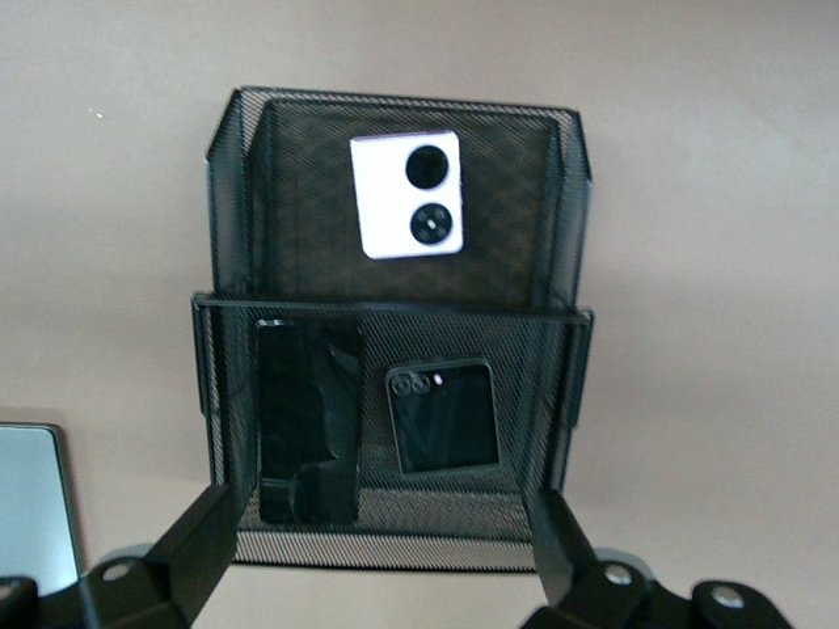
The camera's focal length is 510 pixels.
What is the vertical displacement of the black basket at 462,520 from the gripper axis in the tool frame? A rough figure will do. 14 centimeters down
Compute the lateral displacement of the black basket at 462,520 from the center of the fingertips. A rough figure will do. 5 centimeters to the right
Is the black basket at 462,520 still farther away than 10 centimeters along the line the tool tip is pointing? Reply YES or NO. YES
